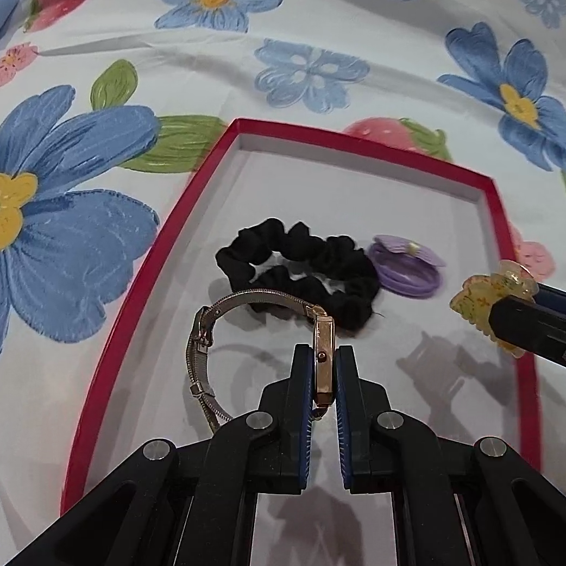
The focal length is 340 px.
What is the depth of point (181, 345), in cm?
15.4
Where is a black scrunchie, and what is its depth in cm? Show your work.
Pixel: (332, 257)
Edge pixels: (230, 244), (377, 293)
Size in pixels = √((377 − 230)² + (293 − 244)²) = 155 px
True size ≈ 8.5 cm
Distance = focal length × true size / size in pixels = 340 × 8.5 / 155 = 18.6 cm
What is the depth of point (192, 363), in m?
0.13
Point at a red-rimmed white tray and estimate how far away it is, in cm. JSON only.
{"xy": [324, 546], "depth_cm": 11.4}
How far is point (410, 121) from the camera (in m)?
0.29
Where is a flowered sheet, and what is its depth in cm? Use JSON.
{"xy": [447, 36], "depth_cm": 34.9}
